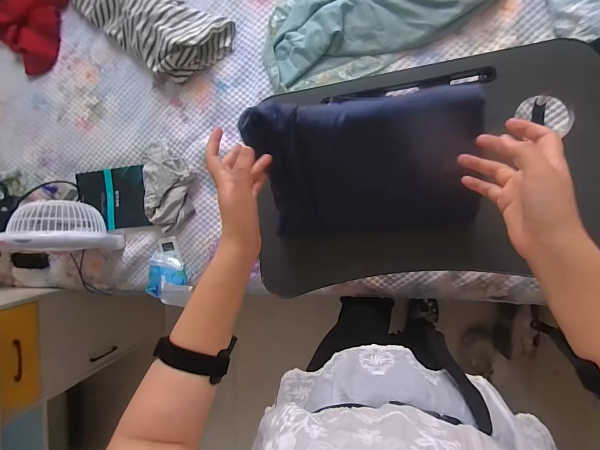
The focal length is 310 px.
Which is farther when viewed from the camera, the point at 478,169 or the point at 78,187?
the point at 78,187

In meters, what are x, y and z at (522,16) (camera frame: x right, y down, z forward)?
(0.520, -0.486, 0.728)

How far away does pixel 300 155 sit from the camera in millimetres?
471

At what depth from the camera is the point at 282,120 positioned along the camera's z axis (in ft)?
1.498

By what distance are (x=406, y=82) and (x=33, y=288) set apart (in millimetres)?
1438

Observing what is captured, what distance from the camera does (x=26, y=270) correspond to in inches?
43.30

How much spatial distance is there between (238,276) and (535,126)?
1.214ft

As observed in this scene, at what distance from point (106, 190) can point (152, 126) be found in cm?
26.3

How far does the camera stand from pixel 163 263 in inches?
36.18

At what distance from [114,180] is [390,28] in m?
0.923

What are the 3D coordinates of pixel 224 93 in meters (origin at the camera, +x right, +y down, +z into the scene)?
(-0.220, -0.383, 0.912)

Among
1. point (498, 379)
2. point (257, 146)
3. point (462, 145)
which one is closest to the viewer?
point (462, 145)

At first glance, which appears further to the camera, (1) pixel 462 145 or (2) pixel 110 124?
(2) pixel 110 124

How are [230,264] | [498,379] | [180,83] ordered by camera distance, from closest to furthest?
[230,264], [180,83], [498,379]

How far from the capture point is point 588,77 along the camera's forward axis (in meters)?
0.481

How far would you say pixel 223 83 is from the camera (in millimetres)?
913

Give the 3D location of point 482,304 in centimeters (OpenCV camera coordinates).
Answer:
(76.1, 33.1, 129.9)

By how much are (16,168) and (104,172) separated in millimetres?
300

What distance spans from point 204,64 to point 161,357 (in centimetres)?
84.9

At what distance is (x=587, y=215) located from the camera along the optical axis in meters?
0.507

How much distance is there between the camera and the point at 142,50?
0.901 meters

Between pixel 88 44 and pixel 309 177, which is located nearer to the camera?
pixel 309 177

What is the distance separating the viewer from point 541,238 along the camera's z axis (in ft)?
0.935
